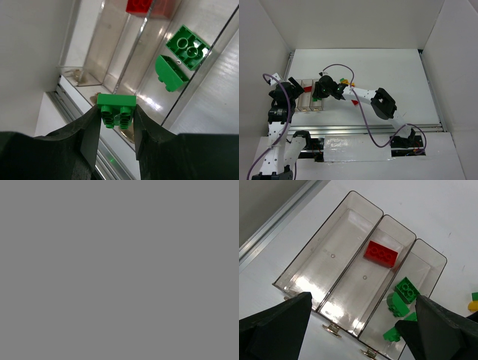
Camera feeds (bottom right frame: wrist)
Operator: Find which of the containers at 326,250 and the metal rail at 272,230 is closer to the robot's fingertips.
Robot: containers
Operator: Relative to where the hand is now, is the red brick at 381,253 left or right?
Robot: right
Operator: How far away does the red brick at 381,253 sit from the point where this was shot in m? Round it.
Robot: 0.40
